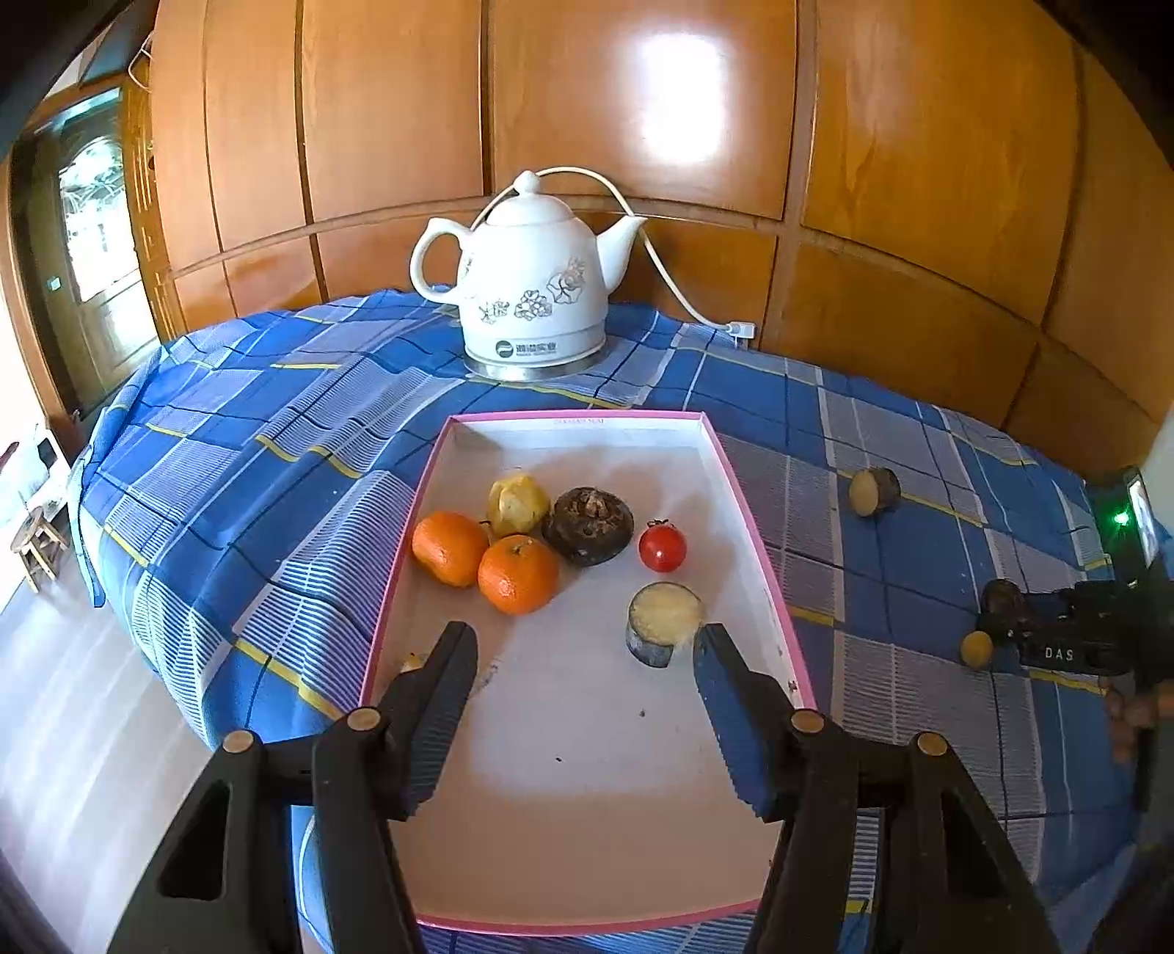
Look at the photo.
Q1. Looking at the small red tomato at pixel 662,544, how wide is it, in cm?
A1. Roughly 2.7 cm.

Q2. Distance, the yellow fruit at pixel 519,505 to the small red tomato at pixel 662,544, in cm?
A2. Somewhere around 8.0 cm.

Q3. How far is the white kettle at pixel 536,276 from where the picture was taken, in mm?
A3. 354 mm from the camera.

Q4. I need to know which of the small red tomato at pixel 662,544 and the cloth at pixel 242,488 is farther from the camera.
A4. It would be the cloth.

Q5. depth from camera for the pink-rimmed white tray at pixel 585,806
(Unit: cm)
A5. Looks like 15.8 cm.

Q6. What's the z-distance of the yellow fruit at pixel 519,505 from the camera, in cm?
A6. Depth: 24.8 cm.

